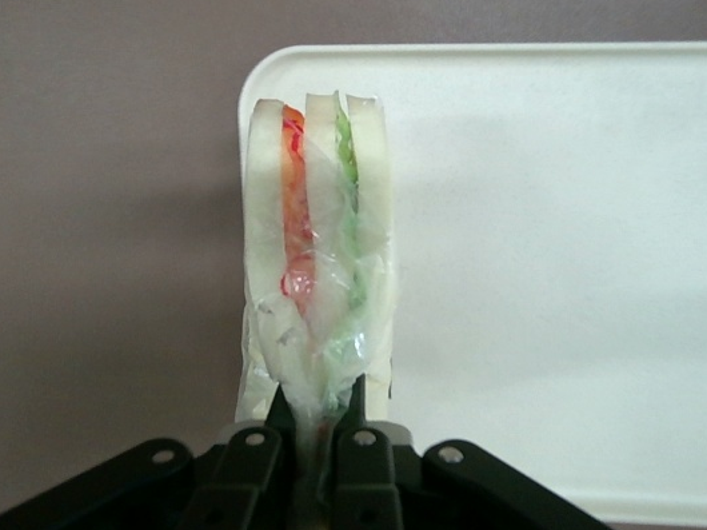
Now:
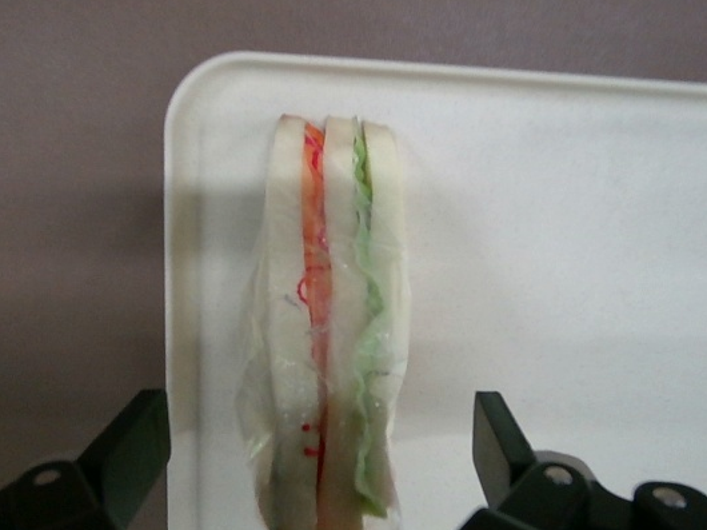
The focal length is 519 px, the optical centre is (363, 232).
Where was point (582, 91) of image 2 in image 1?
[574, 55]
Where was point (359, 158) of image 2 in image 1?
moved
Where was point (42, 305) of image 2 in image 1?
[147, 262]
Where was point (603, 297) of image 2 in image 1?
[603, 225]
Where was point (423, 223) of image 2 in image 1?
[449, 174]
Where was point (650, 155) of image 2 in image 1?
[635, 104]
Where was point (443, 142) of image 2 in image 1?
[462, 106]
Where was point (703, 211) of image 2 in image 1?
[683, 148]
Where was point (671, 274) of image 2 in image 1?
[659, 203]
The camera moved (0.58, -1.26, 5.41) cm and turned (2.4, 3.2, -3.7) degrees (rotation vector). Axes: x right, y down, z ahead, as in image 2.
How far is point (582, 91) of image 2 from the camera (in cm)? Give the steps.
Same point in image 1: (574, 55)
Lens distortion: small
With the camera's turn undone = (574, 55) rotated by (-2.4, -3.2, 3.7) degrees = (548, 95)
Disparity in x = 548 - 582 = -34 px
Pixels from centre = 548 - 363 = 185 px
Depth = (focal length * move right - pixels from centre * move ahead) / disparity = (519 * 0.58 - 185 * 5.41) / (-34) = (301.02 - 1000.85) / (-34) = -699.83 / (-34) = 20.6 cm
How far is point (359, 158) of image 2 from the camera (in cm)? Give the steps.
Same point in image 1: it moved, so can't triangulate
Estimated depth ≈ 20.1 cm
